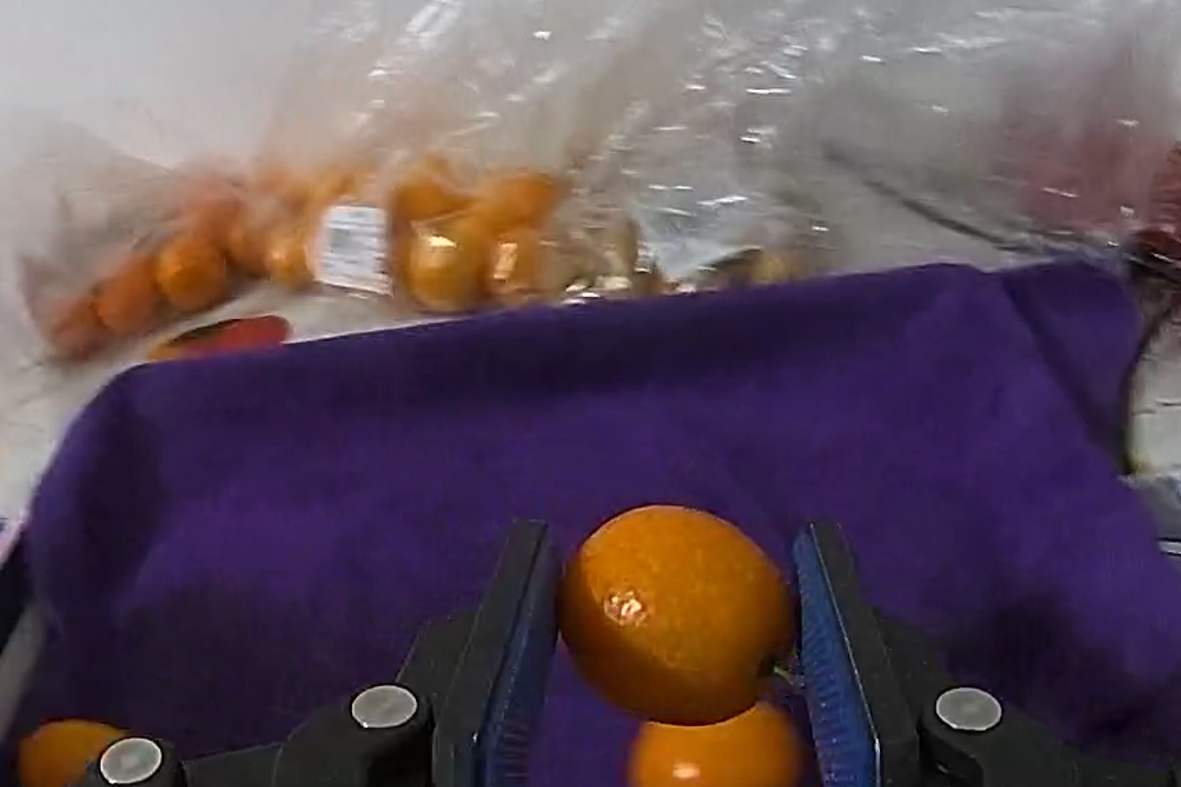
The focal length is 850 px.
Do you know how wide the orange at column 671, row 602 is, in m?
Just about 0.030 m.
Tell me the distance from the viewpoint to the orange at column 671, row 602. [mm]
Around 102 mm.
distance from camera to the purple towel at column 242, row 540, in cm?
It's roughly 25.4 cm from the lens.
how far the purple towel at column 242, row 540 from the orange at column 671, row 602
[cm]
Around 21.3 cm.
